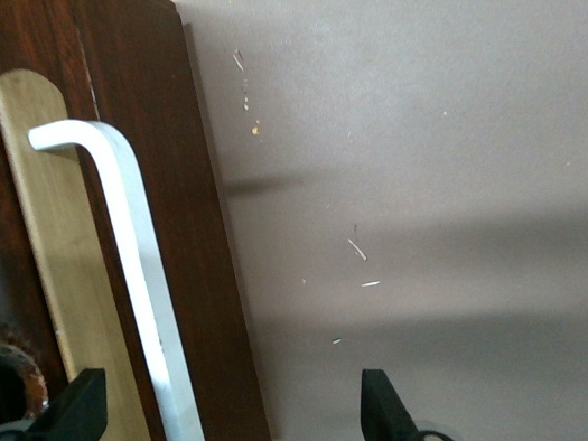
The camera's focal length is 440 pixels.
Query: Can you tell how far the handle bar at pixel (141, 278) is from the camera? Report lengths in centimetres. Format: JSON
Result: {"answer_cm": 14.3}
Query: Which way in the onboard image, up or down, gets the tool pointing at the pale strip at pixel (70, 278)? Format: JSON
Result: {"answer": "up"}
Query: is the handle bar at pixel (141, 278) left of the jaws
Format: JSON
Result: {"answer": true}
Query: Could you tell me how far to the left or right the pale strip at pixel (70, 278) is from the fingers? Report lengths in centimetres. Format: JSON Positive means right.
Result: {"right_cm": -5.6}
